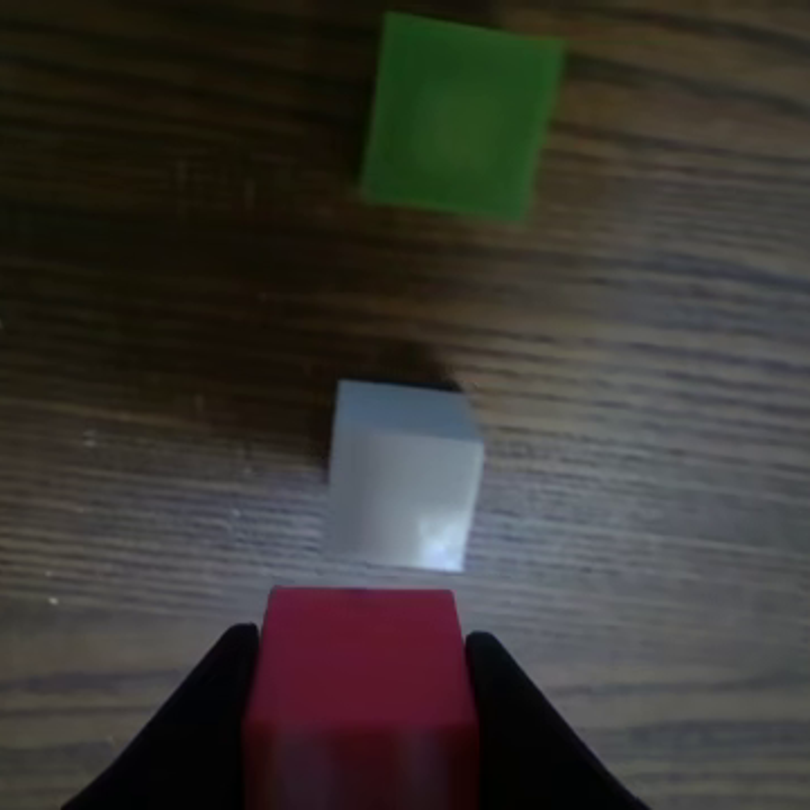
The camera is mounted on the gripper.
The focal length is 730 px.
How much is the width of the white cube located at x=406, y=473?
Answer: Probably around 26 millimeters.
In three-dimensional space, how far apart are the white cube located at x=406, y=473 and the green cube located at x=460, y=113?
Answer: The distance is about 57 millimeters.
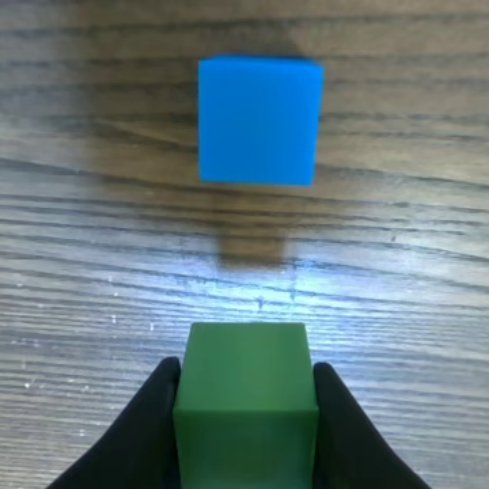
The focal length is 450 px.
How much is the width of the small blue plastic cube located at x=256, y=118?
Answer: Probably around 26 millimeters.
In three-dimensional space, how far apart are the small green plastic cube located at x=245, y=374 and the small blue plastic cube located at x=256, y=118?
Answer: The distance is about 54 millimeters.
